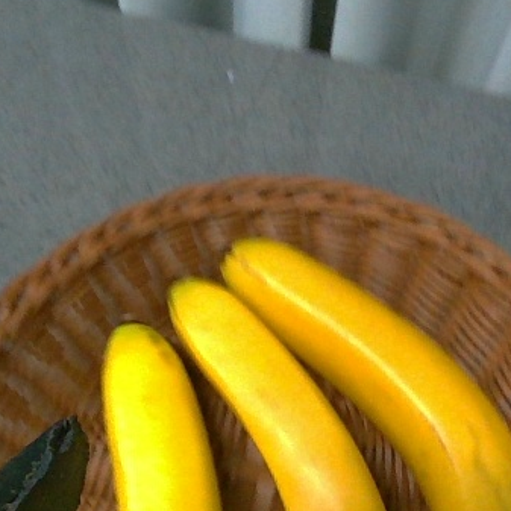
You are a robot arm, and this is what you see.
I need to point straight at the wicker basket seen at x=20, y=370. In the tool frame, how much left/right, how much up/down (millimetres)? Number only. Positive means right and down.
-105, 78
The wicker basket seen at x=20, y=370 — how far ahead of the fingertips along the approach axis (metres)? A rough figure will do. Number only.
0.12
